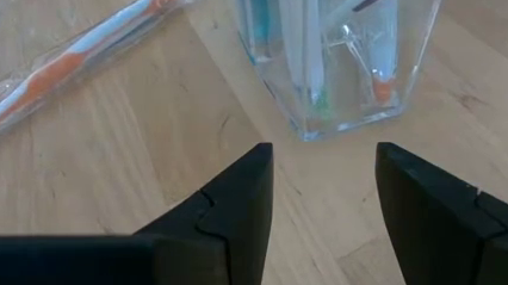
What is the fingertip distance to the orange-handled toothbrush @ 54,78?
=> 155 mm
